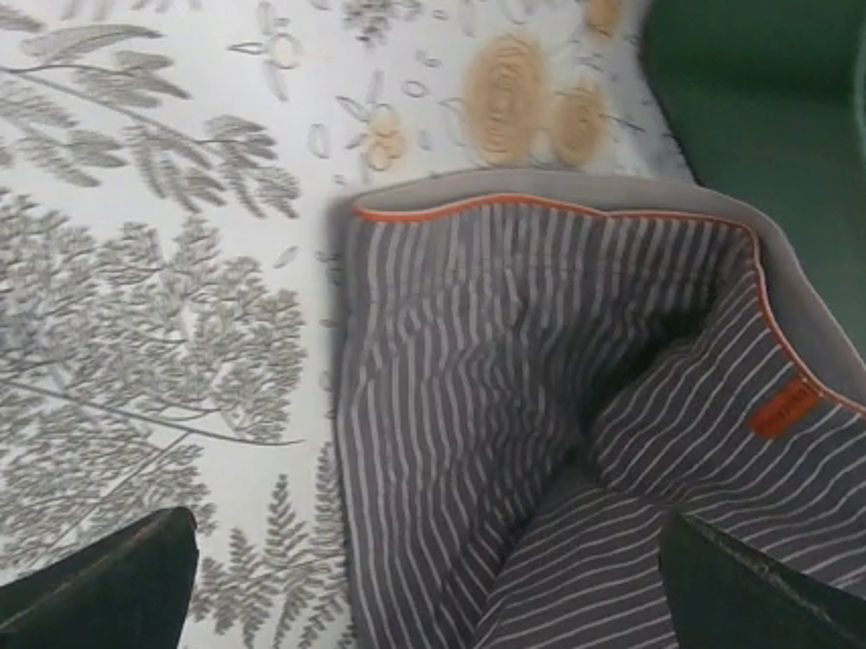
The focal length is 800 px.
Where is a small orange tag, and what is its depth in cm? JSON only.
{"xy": [795, 401], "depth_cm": 24.6}
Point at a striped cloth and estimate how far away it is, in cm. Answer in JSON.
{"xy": [574, 371], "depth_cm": 30.2}
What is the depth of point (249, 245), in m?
0.209
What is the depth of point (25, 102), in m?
0.161
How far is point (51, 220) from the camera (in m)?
0.172
